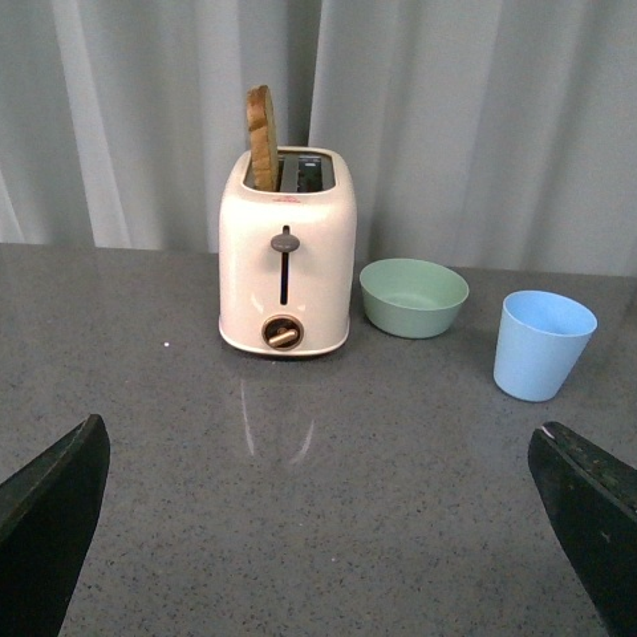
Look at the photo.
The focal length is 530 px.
[request] Determine the length of the cup at (531, 364). (in m)
[reply] Somewhere around 0.104 meters.
